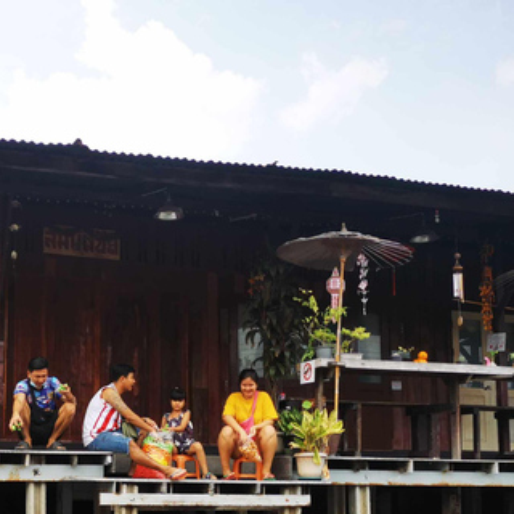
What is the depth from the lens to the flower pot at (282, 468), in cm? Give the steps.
Opposite edges: (282, 453), (282, 479)
True span across the view ≈ 26.7 cm
Span in the image = 479 − 453 = 26 px
Focal length ≈ 1040 px
Depth = focal length × true span / span in the image = 1040 × 26.7 / 26 = 1068.0 cm
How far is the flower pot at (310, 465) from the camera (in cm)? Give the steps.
Opposite edges: (295, 464), (327, 464)
True span across the view ≈ 31.5 cm
Span in the image = 327 − 295 = 32 px
Depth = focal length × true span / span in the image = 1040 × 31.5 / 32 = 1023.8 cm
